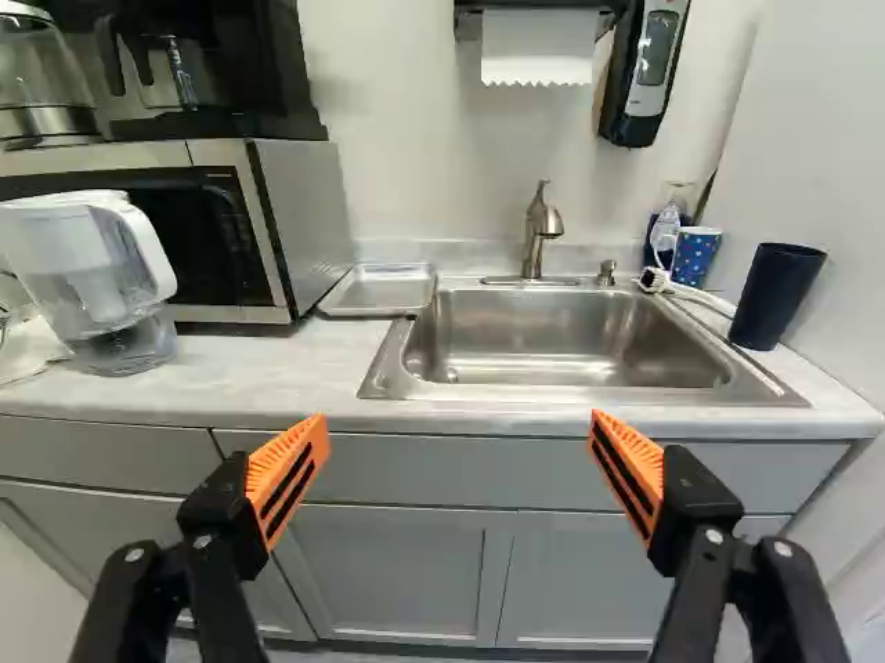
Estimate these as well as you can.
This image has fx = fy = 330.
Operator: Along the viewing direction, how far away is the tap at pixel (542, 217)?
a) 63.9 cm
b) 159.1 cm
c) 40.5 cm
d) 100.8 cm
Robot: a
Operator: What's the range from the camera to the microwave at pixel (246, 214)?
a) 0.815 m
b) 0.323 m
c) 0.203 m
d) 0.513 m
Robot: d
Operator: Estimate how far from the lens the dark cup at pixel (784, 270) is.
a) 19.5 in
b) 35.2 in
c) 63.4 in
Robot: a
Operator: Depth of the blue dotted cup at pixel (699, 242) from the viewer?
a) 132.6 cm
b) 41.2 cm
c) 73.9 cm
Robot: c
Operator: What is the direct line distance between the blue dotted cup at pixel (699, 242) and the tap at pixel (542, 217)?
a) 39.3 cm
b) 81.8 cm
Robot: a
